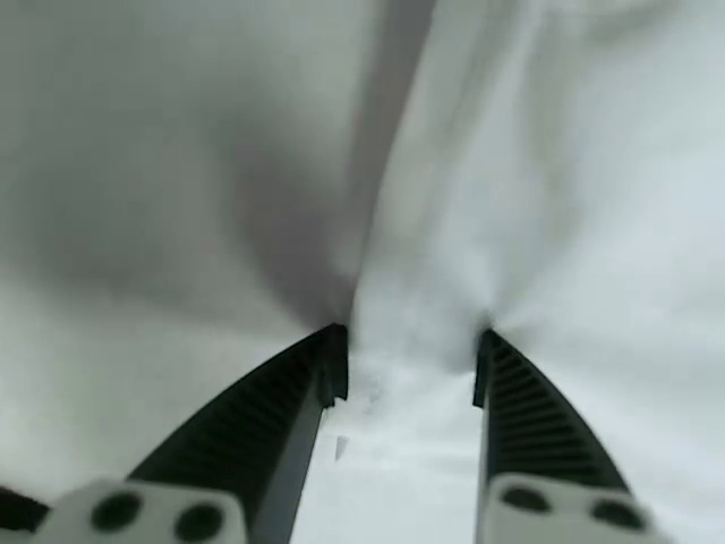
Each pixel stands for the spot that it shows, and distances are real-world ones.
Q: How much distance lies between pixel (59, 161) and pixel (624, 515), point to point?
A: 11.7 centimetres
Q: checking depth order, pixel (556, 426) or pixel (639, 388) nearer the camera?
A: pixel (556, 426)
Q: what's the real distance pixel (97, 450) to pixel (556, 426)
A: 11.6 centimetres
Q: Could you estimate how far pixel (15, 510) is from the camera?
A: 14.5 centimetres
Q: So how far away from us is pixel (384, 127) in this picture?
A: 9.8 centimetres
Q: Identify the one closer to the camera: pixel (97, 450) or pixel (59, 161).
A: pixel (59, 161)
